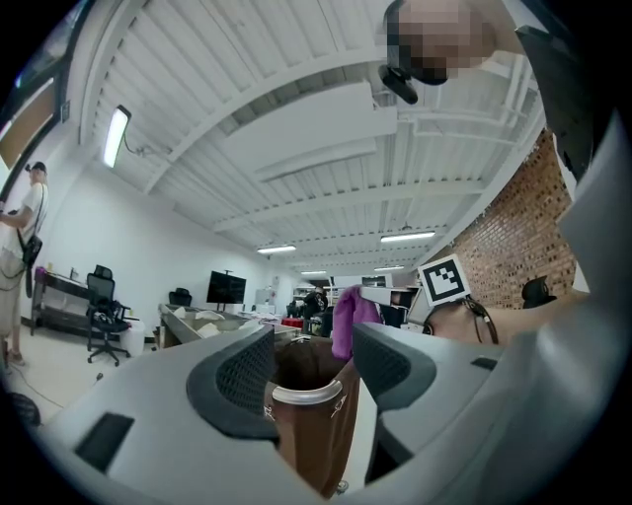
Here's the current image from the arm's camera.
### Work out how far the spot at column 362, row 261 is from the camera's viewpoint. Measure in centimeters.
494.7 centimeters from the camera.

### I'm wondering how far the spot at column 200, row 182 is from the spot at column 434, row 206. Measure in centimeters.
roughly 453.4 centimeters

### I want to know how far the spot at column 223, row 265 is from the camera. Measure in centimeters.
About 380.9 centimeters.

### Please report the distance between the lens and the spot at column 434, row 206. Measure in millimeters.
It's roughly 2589 millimeters from the lens.

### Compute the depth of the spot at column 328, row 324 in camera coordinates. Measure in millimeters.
Roughly 2457 millimeters from the viewpoint.

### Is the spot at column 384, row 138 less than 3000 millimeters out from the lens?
Yes

